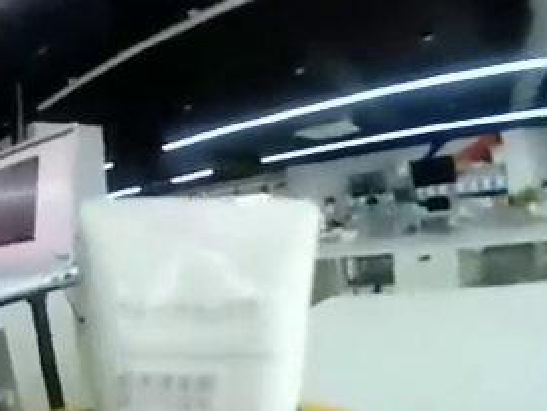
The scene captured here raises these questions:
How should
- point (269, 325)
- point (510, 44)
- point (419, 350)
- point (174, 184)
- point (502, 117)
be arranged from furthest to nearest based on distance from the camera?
point (174, 184), point (502, 117), point (510, 44), point (419, 350), point (269, 325)

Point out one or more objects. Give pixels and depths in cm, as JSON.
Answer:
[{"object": "stand", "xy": [20, 228], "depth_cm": 59.9}, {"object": "tube", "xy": [198, 376], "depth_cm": 8.3}]

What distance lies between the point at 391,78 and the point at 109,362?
184.96 inches

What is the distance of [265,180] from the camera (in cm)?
528.4

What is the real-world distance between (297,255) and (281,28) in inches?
139.84

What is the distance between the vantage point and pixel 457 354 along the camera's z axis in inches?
21.61

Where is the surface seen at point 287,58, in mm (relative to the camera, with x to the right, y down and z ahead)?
(172, -1413, 3821)

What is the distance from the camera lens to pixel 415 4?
9.739 feet

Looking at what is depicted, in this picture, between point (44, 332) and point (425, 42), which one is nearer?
point (44, 332)

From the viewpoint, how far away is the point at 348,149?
16.719 ft

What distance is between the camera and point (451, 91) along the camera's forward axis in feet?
14.54

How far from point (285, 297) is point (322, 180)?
5.14 meters

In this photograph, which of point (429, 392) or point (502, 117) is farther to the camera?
point (502, 117)

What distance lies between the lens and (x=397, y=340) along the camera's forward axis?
66.8 centimetres

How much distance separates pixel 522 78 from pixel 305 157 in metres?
2.94

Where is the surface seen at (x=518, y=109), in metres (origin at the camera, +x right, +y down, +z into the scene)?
(3.170, -1.226, 4.504)

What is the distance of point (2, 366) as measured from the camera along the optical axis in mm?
1435

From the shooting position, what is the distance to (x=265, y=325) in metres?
0.09
